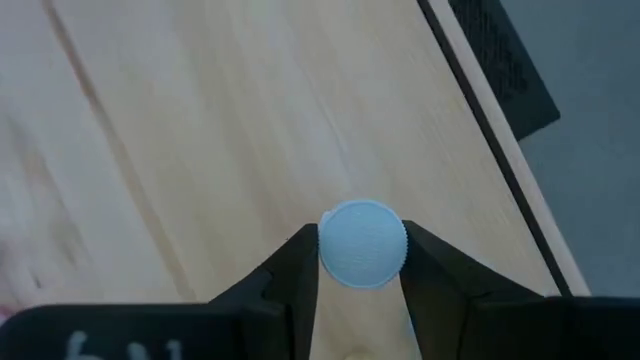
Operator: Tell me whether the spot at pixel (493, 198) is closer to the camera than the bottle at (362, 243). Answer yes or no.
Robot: no
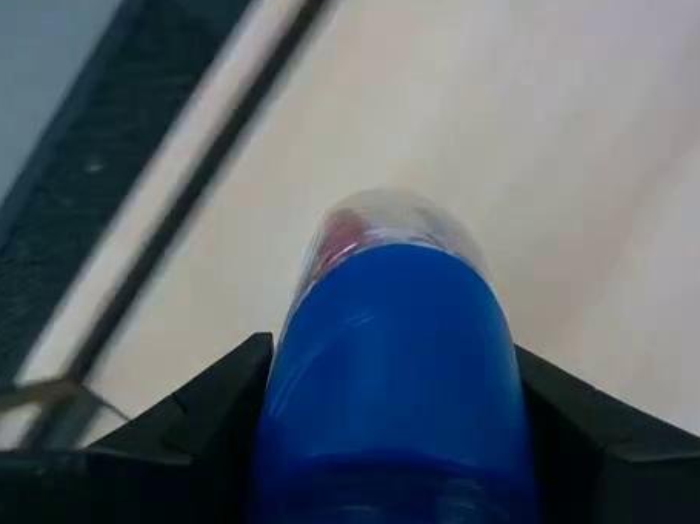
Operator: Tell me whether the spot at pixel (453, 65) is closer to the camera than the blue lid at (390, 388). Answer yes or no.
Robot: no
